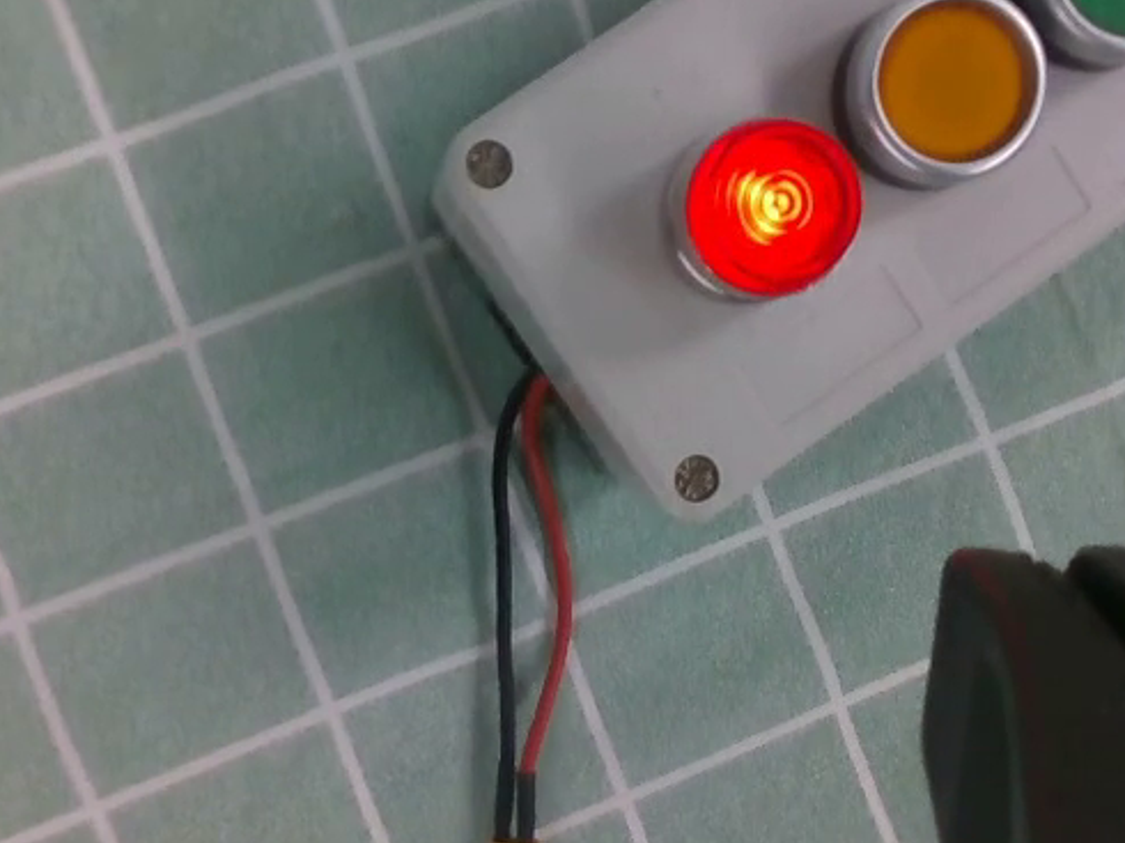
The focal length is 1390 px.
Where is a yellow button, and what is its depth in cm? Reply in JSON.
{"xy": [956, 83], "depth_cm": 20.5}
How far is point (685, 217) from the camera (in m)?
0.20
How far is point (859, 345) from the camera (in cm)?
21.6
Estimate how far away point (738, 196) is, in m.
0.20
